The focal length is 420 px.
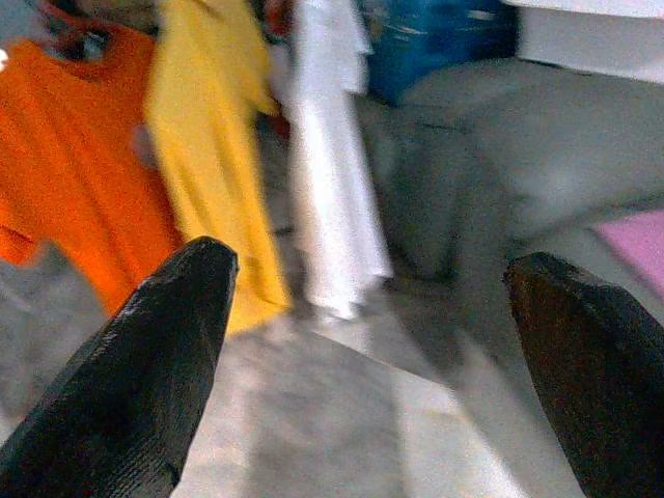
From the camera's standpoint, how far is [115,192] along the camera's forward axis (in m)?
0.659

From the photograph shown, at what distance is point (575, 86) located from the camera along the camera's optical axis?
836 millimetres

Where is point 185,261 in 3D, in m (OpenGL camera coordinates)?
(-0.029, -0.004, -0.084)

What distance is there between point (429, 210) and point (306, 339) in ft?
1.451

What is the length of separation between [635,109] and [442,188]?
39.5cm

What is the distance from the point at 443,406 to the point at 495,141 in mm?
562

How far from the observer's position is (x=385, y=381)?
956 mm

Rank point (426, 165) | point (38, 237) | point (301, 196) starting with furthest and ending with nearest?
1. point (426, 165)
2. point (301, 196)
3. point (38, 237)

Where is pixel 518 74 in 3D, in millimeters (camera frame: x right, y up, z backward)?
(383, 351, -863)

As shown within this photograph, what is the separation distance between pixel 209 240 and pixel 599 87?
980 millimetres

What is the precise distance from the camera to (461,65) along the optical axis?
926 mm

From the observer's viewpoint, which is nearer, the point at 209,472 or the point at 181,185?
the point at 181,185

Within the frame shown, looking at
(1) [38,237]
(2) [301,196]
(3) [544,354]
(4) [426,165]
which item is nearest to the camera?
(3) [544,354]

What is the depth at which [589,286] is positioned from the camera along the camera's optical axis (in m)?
0.075

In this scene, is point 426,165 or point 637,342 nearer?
point 637,342

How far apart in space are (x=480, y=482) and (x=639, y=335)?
89.1 cm

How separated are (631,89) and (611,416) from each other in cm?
100.5

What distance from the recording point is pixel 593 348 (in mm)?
69

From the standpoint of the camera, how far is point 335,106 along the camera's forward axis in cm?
74.4

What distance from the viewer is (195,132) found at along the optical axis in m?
0.623

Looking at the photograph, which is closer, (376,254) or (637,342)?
(637,342)

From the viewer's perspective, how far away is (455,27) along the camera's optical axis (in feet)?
3.035

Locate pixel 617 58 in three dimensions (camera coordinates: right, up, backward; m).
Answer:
(0.571, 0.372, -0.838)
